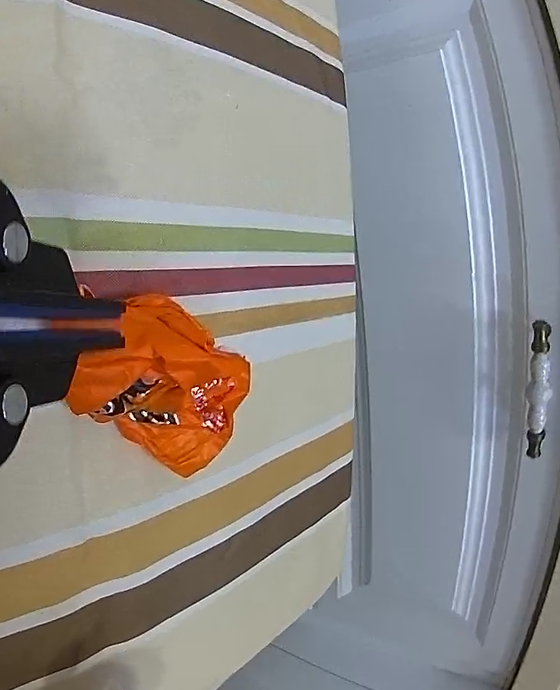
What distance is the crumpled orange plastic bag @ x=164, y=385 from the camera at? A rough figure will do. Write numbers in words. sixteen centimetres
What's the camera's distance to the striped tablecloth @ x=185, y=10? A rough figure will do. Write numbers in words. twenty centimetres
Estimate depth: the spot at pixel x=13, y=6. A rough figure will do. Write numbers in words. thirteen centimetres
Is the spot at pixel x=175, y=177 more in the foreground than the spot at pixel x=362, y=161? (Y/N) Y
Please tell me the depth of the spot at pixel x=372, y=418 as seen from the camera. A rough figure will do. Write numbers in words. forty-nine centimetres
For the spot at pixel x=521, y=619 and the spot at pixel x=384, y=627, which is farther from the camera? the spot at pixel x=384, y=627
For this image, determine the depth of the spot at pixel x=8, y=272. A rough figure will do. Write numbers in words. eight centimetres
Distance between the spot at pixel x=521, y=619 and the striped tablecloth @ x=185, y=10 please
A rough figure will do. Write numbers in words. sixty-one centimetres
